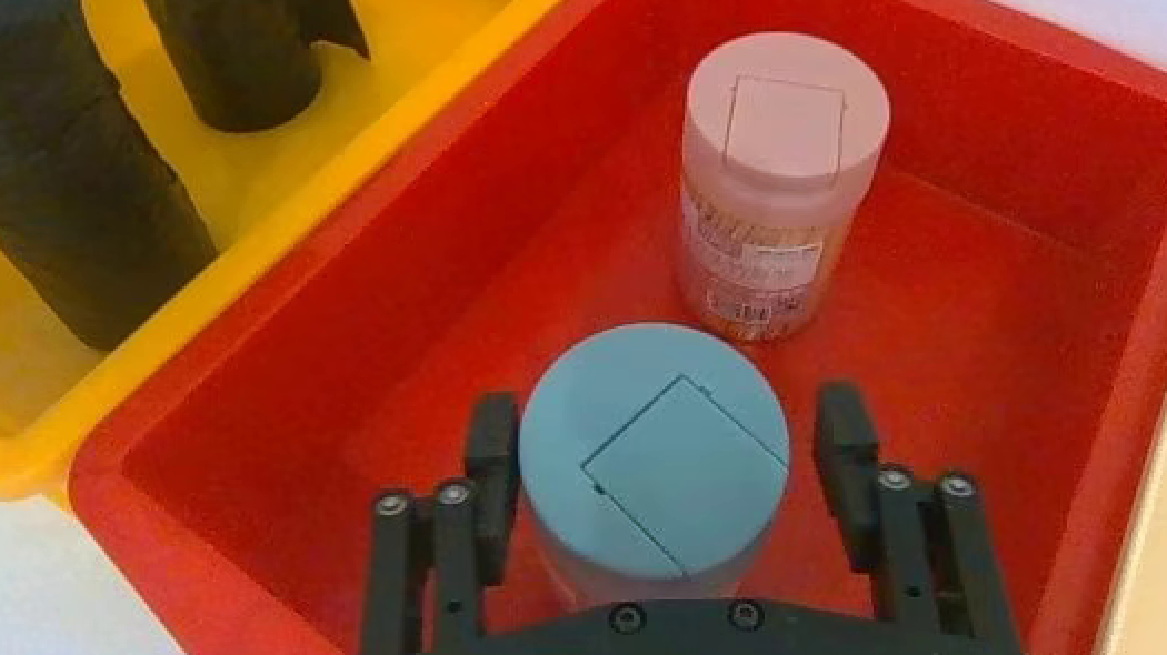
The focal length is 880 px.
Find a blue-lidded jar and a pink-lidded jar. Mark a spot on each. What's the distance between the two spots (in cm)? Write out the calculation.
Blue-lidded jar: at (650, 471), depth ≈ 15.3 cm
Pink-lidded jar: at (788, 174), depth ≈ 20.1 cm
Offset in the image plane ≈ 6.4 cm
Depth offset = 20.1 - 15.3 = 4.8 cm
Straight-line distance = √(offset in the image plane² + depth offset²) = √(6.4² + 4.8²) = 8.0 cm
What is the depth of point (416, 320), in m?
0.25
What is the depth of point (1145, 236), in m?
0.22
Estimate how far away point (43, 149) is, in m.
0.19
